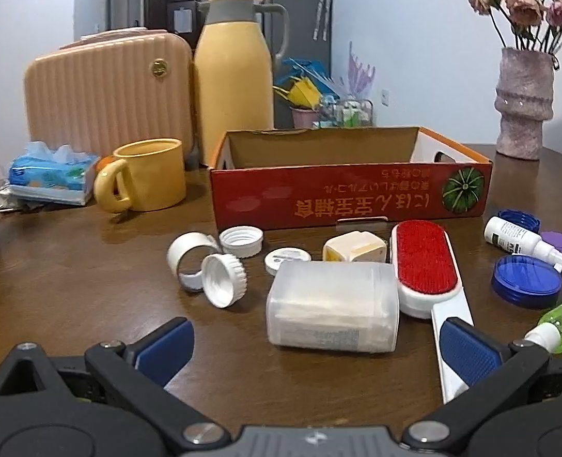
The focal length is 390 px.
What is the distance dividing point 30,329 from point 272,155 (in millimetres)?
440

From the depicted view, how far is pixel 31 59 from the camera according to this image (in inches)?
86.52

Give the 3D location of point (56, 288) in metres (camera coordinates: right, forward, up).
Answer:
(-0.214, 0.319, -0.056)

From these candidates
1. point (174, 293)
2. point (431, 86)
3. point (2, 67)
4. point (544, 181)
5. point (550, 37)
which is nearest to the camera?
point (174, 293)

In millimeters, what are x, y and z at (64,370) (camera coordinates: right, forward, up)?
(-57, 84, -36)

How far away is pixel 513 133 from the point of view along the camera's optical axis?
69.1cm

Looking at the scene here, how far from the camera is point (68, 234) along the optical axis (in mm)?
426

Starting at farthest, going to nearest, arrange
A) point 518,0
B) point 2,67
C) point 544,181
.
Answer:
point 2,67 > point 544,181 > point 518,0

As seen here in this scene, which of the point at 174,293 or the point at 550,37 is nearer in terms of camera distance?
the point at 174,293

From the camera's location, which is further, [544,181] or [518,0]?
[544,181]

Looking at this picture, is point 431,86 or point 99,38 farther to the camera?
point 431,86

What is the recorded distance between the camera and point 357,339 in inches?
9.06

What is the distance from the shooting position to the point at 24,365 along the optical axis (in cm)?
7.8

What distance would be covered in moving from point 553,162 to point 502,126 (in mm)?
144

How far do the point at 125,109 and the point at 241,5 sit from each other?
10.04 inches

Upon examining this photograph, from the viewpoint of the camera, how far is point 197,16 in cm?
412.7

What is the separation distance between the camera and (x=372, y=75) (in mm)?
2138

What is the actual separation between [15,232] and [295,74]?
8.729 feet

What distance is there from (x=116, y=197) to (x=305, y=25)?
2.881 metres

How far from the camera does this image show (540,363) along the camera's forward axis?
0.075 meters

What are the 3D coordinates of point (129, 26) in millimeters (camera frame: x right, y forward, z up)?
(-1710, 3607, 2190)

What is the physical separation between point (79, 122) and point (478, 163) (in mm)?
597

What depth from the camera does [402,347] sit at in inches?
9.55
